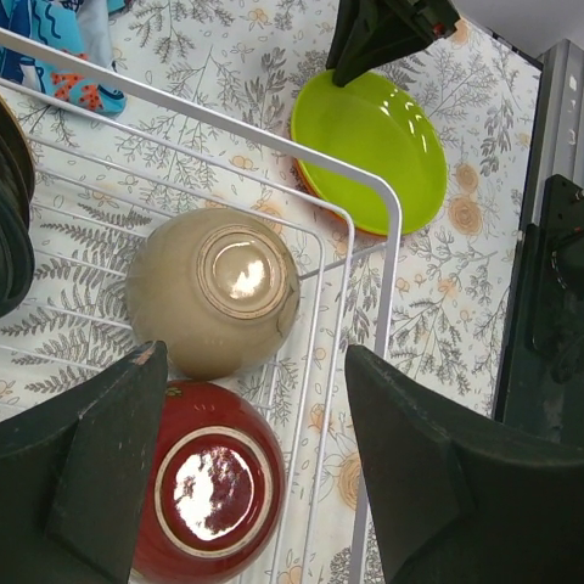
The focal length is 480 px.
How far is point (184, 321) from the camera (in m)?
0.261
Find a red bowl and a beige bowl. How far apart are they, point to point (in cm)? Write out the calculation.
Red bowl: pixel (215, 487), depth ≈ 22.7 cm
Beige bowl: pixel (213, 276), depth ≈ 25.8 cm
Offset across the image ≈ 10.2 cm
Depth offset = 25.8 - 22.7 = 3.1 cm
Distance = √(offset across the image² + depth offset²) = √(10.2² + 3.1²) = 10.7 cm
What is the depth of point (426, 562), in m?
0.078
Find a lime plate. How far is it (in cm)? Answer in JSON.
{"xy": [368, 124], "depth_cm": 42.0}
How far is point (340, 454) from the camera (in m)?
0.348
